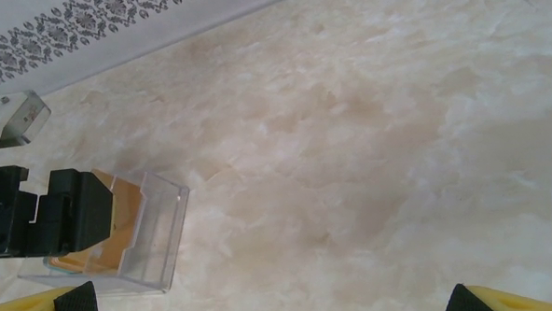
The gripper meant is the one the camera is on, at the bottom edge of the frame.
Give the distance from the end effector fingertips to the box at 151,237. -> Looks like 29.4 centimetres.
